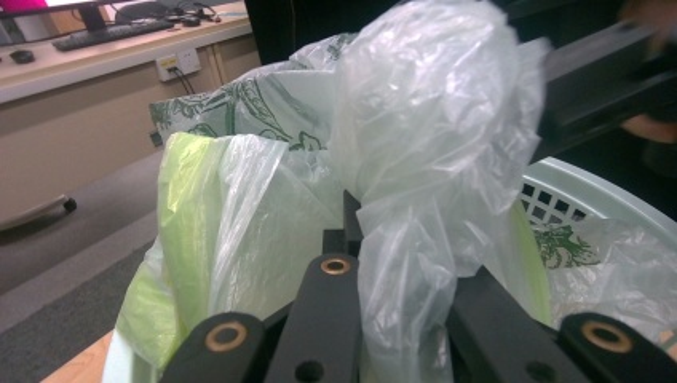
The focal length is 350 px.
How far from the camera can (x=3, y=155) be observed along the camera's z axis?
1088 mm

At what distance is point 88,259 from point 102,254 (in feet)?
0.172

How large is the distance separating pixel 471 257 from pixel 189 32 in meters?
1.598

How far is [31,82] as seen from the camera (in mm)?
1058

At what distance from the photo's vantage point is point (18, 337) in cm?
115.0

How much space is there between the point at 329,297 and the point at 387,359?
0.054 ft

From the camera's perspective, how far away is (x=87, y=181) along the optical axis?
1287 mm

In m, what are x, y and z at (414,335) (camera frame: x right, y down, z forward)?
(0.015, 0.028, 0.067)

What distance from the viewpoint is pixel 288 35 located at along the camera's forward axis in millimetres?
1354

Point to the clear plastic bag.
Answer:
(415, 134)

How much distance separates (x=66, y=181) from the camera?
1.238 metres

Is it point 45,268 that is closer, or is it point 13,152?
point 13,152

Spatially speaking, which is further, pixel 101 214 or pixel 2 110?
pixel 101 214

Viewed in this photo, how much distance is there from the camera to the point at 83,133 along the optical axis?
4.010ft

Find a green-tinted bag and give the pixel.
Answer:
[187, 209]

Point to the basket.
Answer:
(593, 195)

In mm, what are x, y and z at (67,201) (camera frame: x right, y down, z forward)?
(-1336, 49, 1694)

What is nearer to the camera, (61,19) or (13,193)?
(13,193)

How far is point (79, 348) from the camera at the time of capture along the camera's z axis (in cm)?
109.4

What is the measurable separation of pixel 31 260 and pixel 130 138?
688 millimetres

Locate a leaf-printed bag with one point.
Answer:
[264, 99]
